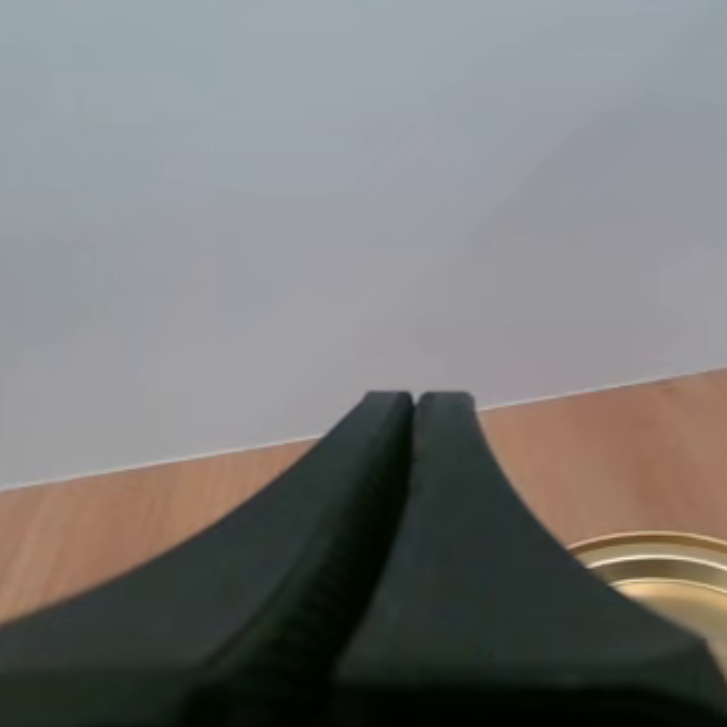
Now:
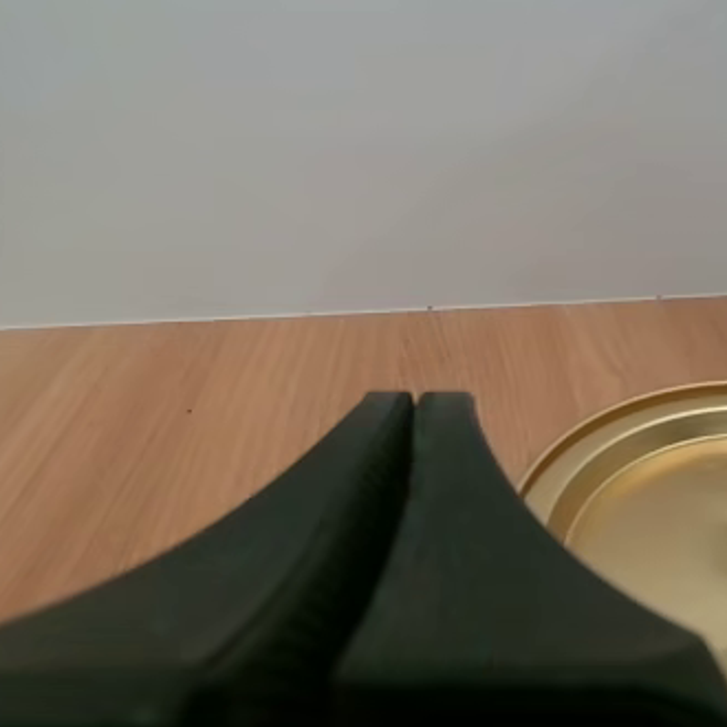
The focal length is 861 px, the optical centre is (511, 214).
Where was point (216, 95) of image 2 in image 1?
[146, 275]
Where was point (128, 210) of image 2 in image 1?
[73, 379]
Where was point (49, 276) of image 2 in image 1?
[3, 443]
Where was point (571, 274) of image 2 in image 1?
[482, 386]
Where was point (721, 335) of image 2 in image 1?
[616, 432]
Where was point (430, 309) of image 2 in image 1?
hidden
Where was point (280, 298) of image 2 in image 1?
[222, 436]
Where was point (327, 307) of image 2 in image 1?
[266, 439]
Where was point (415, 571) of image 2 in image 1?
on the gripper
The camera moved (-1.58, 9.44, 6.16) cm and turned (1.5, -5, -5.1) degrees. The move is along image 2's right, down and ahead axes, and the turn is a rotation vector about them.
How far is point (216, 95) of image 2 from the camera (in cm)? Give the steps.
Match in image 1: (146, 275)
Lens distortion: small
Corrected for the turn = (146, 275) rotated by (-1.5, 5, 5.1) degrees = (226, 267)
Shift in y = 267 - 95 = 172 px
Pixels from centre = 267 - 214 = 53 px
Depth = (focal length * move down - pixels from centre * move ahead) / shift = (861 * 9.44 - 53 * 6.16) / 172 = (8127.84 - 326.48) / 172 = 7801.36 / 172 = 45.4 cm
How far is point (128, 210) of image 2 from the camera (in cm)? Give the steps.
Match in image 1: (73, 379)
Lens distortion: small
Corrected for the turn = (73, 379) rotated by (-1.5, 5, 5.1) degrees = (149, 360)
Shift in y = 360 - 210 = 150 px
Pixels from centre = 360 - 214 = 146 px
Depth = (focal length * move down - pixels from centre * move ahead) / shift = (861 * 9.44 - 146 * 6.16) / 150 = (8127.84 - 899.36) / 150 = 7228.48 / 150 = 48.2 cm
